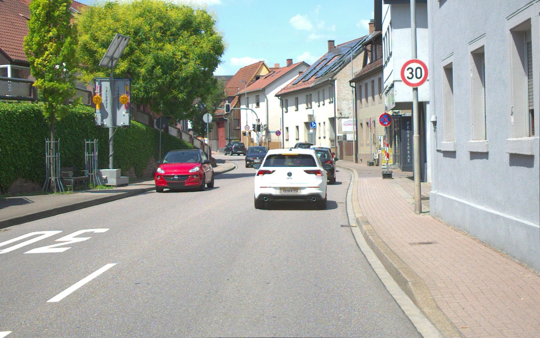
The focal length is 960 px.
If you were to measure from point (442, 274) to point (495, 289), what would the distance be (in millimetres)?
986

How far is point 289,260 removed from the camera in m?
13.1

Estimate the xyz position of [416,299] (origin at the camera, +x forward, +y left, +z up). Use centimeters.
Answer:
(989, -152, -136)

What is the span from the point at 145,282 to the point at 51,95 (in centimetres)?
2057

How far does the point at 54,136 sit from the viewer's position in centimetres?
3172

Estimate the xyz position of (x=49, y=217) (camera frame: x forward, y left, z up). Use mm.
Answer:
(22458, 5092, -1205)

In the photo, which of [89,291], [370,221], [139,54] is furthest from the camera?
[139,54]

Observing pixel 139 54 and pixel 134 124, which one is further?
pixel 139 54

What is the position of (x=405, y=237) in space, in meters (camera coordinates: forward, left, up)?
(14.67, -2.09, -1.09)

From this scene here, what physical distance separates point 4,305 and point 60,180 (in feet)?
76.6

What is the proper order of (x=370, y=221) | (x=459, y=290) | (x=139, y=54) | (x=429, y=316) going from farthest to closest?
(x=139, y=54)
(x=370, y=221)
(x=459, y=290)
(x=429, y=316)

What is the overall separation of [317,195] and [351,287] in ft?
37.9

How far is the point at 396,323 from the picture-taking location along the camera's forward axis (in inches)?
340

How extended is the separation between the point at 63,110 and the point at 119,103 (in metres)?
6.27

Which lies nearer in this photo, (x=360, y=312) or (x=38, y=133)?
(x=360, y=312)

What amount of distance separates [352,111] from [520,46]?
66.2m

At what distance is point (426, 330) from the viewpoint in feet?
27.2

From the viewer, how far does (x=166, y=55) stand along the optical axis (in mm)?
44458

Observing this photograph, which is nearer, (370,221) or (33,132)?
(370,221)

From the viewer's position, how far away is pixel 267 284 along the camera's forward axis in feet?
35.7

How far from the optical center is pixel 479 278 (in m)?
10.2

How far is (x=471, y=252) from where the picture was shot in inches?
489

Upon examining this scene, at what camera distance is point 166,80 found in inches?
1761
